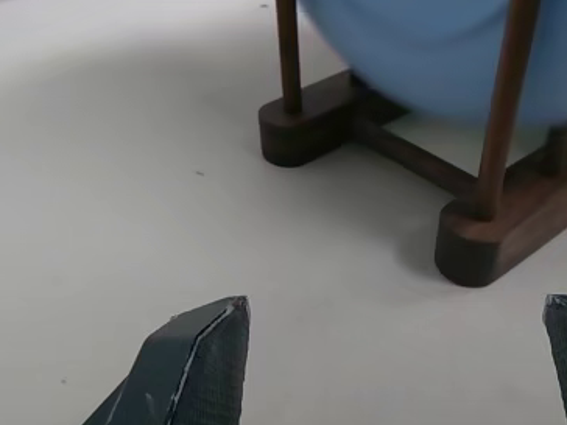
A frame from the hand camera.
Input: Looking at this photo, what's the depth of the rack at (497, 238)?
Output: about 7.1 inches
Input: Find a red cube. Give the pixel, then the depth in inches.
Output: red cube not found
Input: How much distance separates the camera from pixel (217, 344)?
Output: about 3.3 inches
